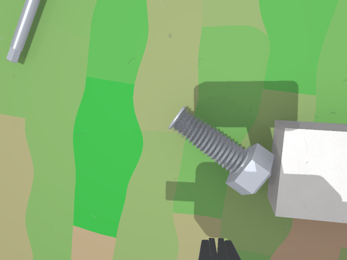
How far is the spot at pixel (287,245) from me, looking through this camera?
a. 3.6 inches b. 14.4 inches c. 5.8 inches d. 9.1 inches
d.
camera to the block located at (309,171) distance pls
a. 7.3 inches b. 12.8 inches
a.
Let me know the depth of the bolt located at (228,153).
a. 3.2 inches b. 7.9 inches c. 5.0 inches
b.
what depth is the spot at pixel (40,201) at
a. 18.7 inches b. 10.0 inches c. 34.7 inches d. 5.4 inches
b.
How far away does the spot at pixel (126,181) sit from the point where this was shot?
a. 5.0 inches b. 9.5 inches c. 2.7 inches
b.
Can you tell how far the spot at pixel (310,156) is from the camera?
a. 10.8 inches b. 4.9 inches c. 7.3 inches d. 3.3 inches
c.
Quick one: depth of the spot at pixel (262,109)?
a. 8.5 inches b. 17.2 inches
a.
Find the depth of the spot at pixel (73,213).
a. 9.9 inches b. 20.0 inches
a.
